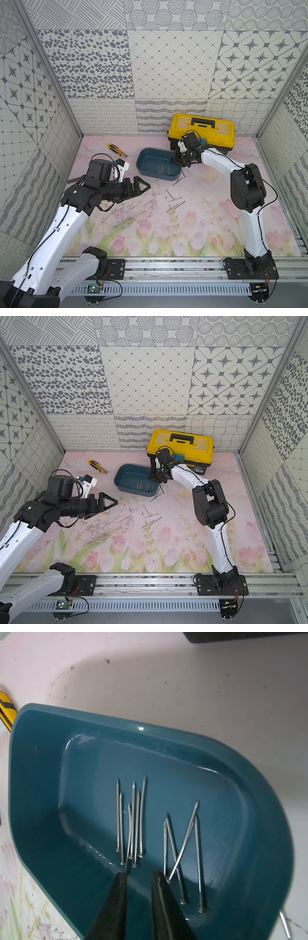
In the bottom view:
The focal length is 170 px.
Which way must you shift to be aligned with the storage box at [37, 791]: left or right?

left

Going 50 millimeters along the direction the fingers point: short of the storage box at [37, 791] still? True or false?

true

